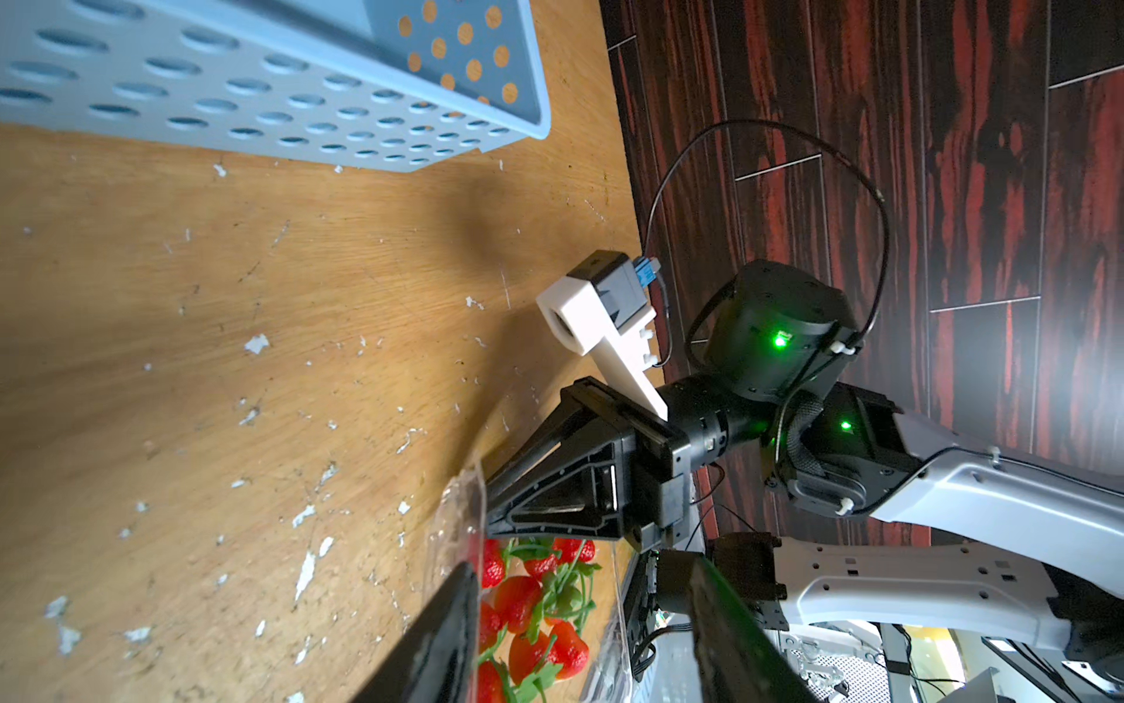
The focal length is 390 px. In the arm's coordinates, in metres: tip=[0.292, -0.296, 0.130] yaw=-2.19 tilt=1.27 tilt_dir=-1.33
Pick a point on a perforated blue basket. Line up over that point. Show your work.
Perforated blue basket: at (372, 84)
Going straight down, the gripper lands at: (276, 551)
Gap right in the image ≈ -0.048 m (measured parallel to the ground, though from here the point appears right of the landing spot)
Gap up in the image ≈ 0.119 m
Image right, in the arm's axes = (cos(yaw), sin(yaw)) = (cos(-2.19), sin(-2.19)) = (-0.580, -0.814)
Image up, in the arm's axes = (-sin(yaw), cos(yaw)) = (0.814, -0.580)
Move = gap right × image right + gap up × image up = -0.048 × (-0.580, -0.814) + 0.119 × (0.814, -0.580) = (0.125, -0.030) m
Target = tip + move = (0.292, -0.296) + (0.125, -0.030) = (0.417, -0.326) m
Length of the move = √(0.125² + (-0.030)²) = 0.129 m
Already lined up (within 0.02 m)? 0.129 ≥ 0.02, so no
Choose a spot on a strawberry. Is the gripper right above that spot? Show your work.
Strawberry: at (521, 591)
Going straight down, the gripper lands at: (276, 551)
Gap right in the image ≈ 0.114 m
Gap up in the image ≈ -0.028 m
Image right, in the arm's axes = (cos(yaw), sin(yaw)) = (cos(-2.19), sin(-2.19)) = (-0.580, -0.814)
Image up, in the arm's axes = (-sin(yaw), cos(yaw)) = (0.814, -0.580)
Move = gap right × image right + gap up × image up = 0.114 × (-0.580, -0.814) + (-0.028) × (0.814, -0.580) = (-0.089, -0.077) m
Target = tip + move = (0.292, -0.296) + (-0.089, -0.077) = (0.203, -0.373) m
Length of the move = √((-0.089)² + (-0.077)²) = 0.118 m
Lined up (within 0.02 m)? 0.118 ≥ 0.02, so no
